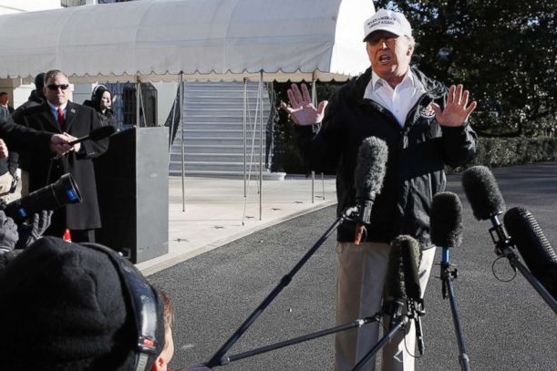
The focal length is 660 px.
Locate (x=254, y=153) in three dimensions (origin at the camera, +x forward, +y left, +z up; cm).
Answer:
(1859, 68, 89)

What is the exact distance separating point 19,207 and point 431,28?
68.2 ft

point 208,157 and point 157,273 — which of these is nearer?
point 157,273

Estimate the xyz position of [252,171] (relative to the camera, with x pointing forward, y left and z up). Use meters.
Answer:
(17.92, 0.70, 0.37)

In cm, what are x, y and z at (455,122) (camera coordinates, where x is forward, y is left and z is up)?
(336, -88, 31)

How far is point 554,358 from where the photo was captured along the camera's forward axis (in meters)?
4.99

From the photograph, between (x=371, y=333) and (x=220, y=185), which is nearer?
(x=371, y=333)

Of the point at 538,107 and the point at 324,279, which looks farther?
the point at 538,107

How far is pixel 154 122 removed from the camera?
963 inches

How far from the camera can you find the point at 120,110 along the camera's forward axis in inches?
915

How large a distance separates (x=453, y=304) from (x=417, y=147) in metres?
1.32

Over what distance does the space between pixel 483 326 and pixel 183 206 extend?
659 centimetres

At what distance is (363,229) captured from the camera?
3351 millimetres

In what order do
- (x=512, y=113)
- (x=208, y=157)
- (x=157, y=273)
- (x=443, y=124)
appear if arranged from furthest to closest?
(x=512, y=113)
(x=208, y=157)
(x=157, y=273)
(x=443, y=124)

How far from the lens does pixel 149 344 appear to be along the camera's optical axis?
120cm

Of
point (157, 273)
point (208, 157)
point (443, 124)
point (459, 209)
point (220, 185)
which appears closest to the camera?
point (459, 209)

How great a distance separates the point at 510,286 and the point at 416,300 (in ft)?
17.0

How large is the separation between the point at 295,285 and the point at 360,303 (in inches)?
137

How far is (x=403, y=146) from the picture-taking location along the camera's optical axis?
3532 millimetres

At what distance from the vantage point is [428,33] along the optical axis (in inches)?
876

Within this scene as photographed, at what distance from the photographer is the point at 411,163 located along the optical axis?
11.6 ft

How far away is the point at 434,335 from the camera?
213 inches

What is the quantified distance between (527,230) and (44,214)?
338cm
